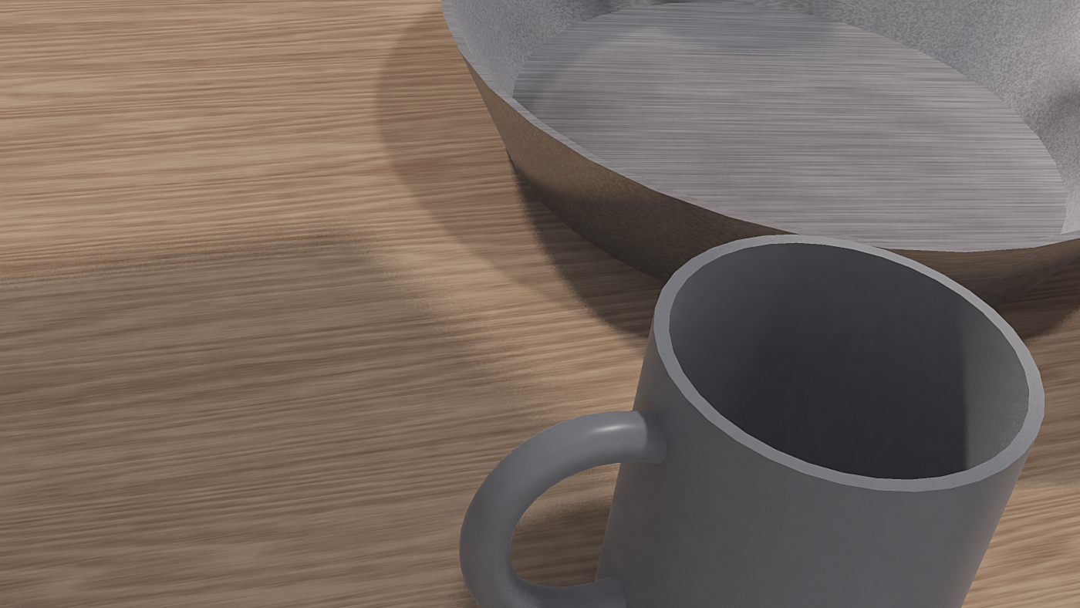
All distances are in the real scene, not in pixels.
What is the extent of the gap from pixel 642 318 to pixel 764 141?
0.11 metres

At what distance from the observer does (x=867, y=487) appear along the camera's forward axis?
27.3cm

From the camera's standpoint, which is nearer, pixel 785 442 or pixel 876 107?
pixel 785 442

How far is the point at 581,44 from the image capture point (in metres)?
0.55

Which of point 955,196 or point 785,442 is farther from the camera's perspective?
point 955,196

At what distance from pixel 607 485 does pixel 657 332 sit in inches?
3.69

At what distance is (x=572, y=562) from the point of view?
1.193 ft

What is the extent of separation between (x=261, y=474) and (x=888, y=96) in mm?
285

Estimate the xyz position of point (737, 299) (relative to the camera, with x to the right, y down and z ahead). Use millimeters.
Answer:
(42, -1, 335)

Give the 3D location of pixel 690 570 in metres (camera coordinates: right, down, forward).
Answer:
(0.029, 0.051, 0.301)

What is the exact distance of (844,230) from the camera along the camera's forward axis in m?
0.48

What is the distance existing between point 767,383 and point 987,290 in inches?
4.48

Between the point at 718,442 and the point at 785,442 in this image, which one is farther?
the point at 785,442

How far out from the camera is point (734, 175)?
1.633 ft

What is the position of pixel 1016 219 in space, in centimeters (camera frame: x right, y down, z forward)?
(15.2, -2.7, 49.9)

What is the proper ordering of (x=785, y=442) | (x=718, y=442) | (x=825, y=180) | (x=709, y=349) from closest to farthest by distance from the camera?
(x=718, y=442) → (x=709, y=349) → (x=785, y=442) → (x=825, y=180)

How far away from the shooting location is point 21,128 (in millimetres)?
474

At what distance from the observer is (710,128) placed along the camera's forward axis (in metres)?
0.52

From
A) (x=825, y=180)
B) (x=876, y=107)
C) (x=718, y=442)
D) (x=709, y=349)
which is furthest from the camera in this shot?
(x=876, y=107)

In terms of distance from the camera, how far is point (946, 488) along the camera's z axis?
276 mm

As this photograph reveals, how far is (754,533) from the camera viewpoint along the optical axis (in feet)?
0.94

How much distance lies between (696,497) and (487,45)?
0.822 ft

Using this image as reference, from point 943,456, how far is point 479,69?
18.1cm
